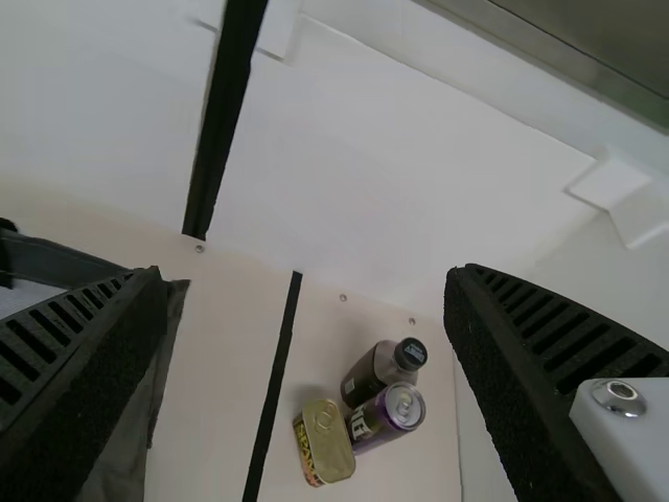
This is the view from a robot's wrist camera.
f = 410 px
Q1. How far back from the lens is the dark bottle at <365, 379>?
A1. 554 millimetres.

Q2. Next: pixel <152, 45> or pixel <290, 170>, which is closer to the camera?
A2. Pixel <152, 45>.

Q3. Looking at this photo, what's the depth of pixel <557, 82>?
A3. 578 millimetres.

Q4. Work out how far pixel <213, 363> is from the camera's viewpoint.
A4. 573 millimetres.

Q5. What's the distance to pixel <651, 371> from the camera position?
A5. 72 millimetres.

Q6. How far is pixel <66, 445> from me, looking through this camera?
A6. 70 millimetres.

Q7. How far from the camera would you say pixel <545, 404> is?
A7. 66 millimetres.

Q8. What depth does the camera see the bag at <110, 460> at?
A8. 439 millimetres.

